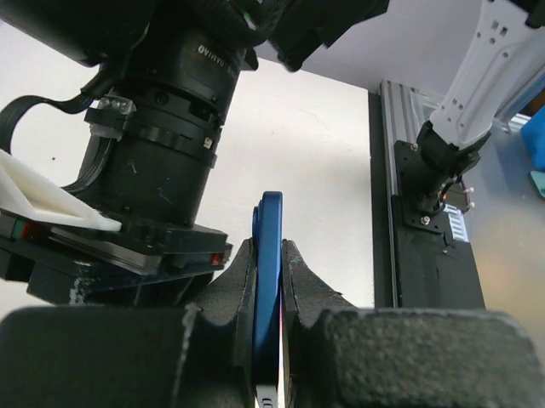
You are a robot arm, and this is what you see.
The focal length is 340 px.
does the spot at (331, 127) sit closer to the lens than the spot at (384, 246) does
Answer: No.
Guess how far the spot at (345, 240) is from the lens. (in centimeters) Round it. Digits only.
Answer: 49
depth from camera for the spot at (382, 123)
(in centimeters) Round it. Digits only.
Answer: 68
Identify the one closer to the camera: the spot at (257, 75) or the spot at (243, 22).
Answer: spot at (243, 22)
